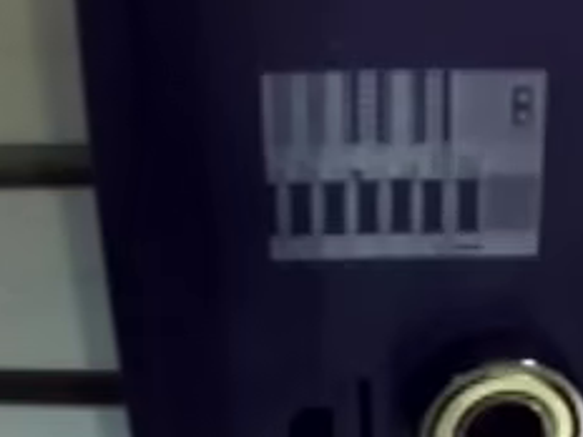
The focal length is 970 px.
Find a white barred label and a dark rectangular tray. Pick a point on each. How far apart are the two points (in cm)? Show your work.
White barred label: pixel (403, 164), depth ≈ 17.1 cm
Dark rectangular tray: pixel (197, 212), depth ≈ 17.4 cm
Offset in the image plane ≈ 3.8 cm
Depth offset = 17.4 - 17.1 = 0.3 cm
Straight-line distance = √(offset in the image plane² + depth offset²) = √(3.8² + 0.3²) = 3.8 cm
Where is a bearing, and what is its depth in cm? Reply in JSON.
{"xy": [503, 430], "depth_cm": 19.1}
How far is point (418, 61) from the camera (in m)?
0.162
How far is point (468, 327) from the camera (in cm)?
18.6
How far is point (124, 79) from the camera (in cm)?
14.9
